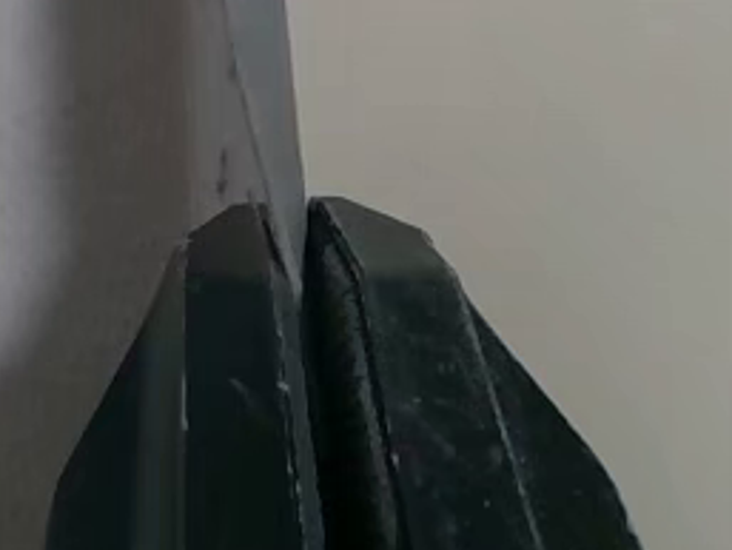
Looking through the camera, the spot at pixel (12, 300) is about 10.0 cm away.
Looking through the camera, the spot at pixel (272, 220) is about 8.3 cm away.
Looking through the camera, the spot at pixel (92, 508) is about 6.3 cm away.
